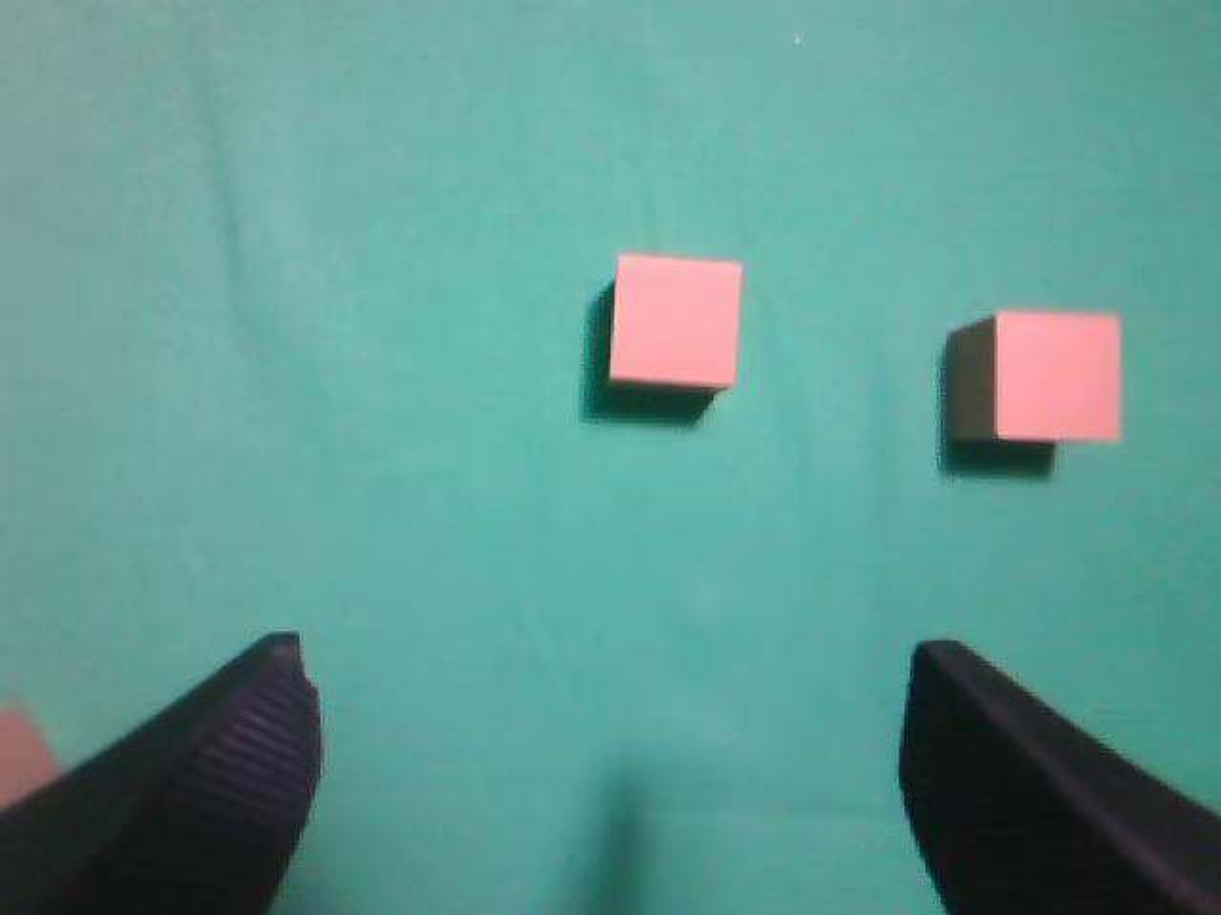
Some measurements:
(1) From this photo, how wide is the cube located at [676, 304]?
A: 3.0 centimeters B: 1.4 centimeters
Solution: A
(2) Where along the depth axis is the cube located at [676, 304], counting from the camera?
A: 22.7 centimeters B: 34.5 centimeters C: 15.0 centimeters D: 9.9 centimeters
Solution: A
